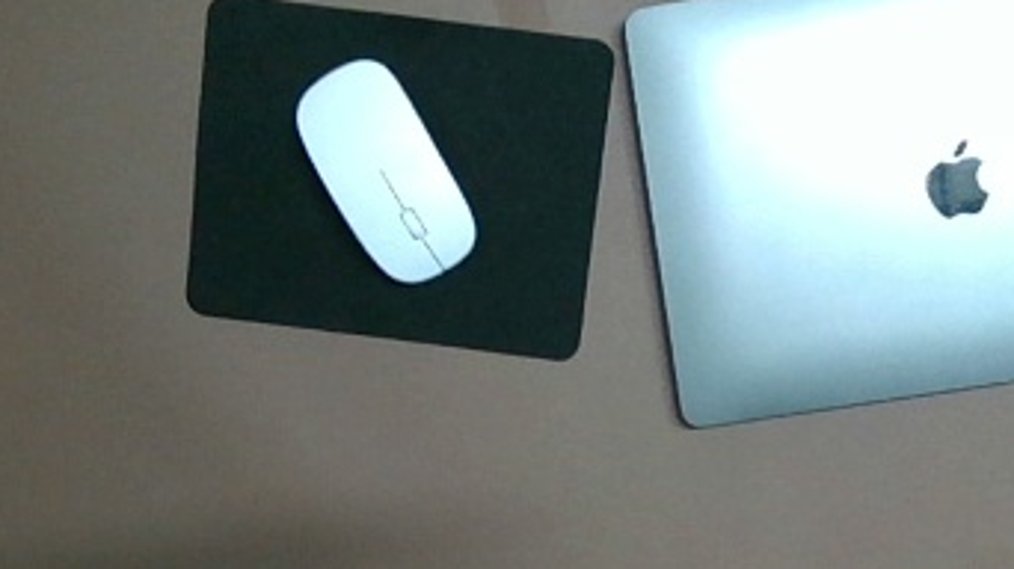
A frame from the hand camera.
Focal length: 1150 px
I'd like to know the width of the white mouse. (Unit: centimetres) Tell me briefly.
About 5.6 cm.
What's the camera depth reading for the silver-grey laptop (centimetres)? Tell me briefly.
Maybe 57.5 cm.
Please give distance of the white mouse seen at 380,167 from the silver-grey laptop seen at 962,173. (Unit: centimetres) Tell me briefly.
About 29.0 cm apart.
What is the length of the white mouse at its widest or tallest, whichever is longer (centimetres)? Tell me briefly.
Roughly 11.2 cm.
